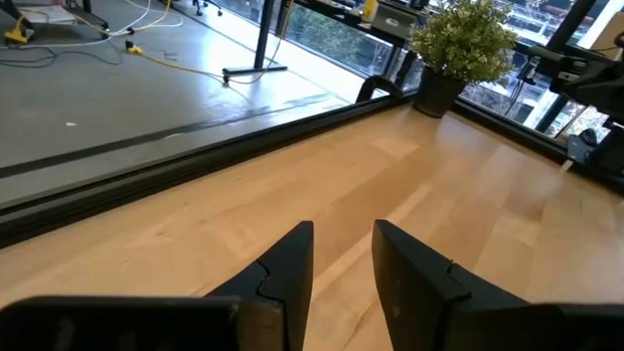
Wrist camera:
How far away from the viewer does the spot at (443, 205) sit?
A) 8.6 cm
B) 4.1 cm
C) 39.0 cm
D) 18.3 cm
C
The spot at (202, 95) or the spot at (495, 258), farther from camera?
A) the spot at (495, 258)
B) the spot at (202, 95)
B
Could you estimate how far the spot at (76, 238) is from the camera?
A) 48.5 cm
B) 22.5 cm
C) 10.4 cm
D) 104.5 cm
B
The spot at (37, 225) or the spot at (330, 229), which one's closer?
A) the spot at (37, 225)
B) the spot at (330, 229)
A
Distance of the spot at (104, 198) from camera < 40 cm?
A) Yes
B) No
A
Distance, the spot at (495, 258) to the spot at (443, 205)?
A) 4.1 cm
B) 8.2 cm
B
